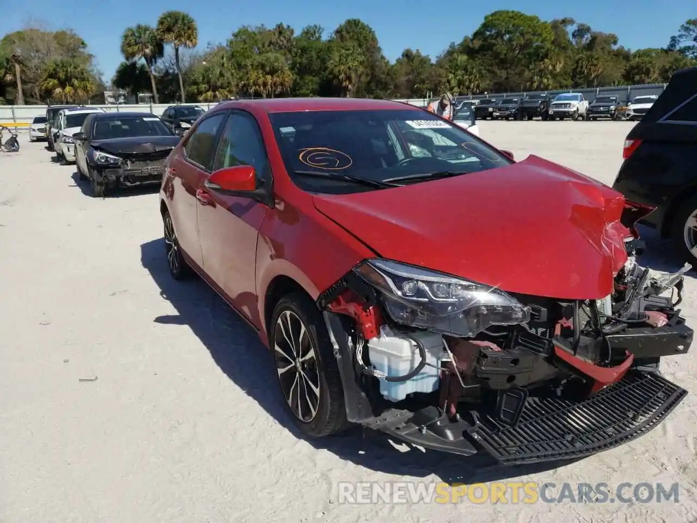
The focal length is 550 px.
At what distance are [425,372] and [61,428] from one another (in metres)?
2.21

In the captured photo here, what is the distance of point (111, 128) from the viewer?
1177 cm

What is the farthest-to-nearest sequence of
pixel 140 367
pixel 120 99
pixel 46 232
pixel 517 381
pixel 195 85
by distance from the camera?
1. pixel 120 99
2. pixel 195 85
3. pixel 46 232
4. pixel 140 367
5. pixel 517 381

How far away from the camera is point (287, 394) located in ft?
10.2

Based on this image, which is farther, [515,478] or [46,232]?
[46,232]

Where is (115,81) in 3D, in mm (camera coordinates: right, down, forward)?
(-23247, -17918, 54969)

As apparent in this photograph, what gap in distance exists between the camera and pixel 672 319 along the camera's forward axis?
9.15 ft

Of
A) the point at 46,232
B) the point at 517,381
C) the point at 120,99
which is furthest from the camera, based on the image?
the point at 120,99

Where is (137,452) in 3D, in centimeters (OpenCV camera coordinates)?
(-113, 102, 295)

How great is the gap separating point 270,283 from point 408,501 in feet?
4.28

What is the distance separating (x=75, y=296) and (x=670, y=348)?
497cm

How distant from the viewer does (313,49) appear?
60.4 meters

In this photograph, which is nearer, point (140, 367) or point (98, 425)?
point (98, 425)

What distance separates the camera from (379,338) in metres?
2.34

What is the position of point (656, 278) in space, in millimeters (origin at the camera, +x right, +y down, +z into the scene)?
(1740, 97, 3105)

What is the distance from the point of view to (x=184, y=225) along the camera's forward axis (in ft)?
15.7

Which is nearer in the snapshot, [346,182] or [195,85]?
[346,182]

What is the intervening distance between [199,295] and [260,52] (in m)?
67.0

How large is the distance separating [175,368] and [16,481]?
124 centimetres

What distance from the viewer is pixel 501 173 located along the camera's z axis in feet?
10.8

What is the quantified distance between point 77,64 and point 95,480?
48.0m

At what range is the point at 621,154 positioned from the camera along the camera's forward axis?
1490 centimetres

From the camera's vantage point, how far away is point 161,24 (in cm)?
4619
